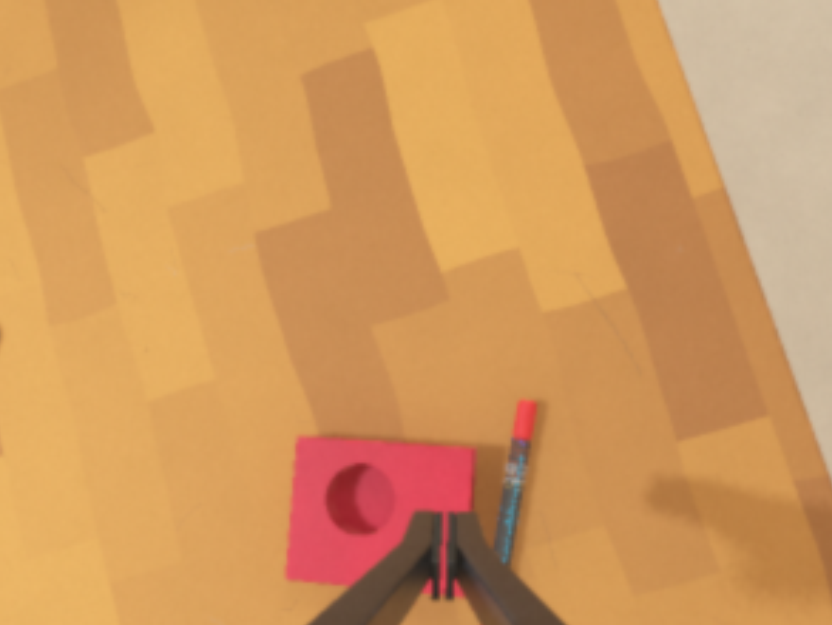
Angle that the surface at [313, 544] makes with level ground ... 0 deg
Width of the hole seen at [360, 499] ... 25 mm
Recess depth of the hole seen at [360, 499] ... 12 mm
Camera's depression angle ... 76 deg
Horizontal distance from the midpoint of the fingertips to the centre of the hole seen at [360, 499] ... 38 mm
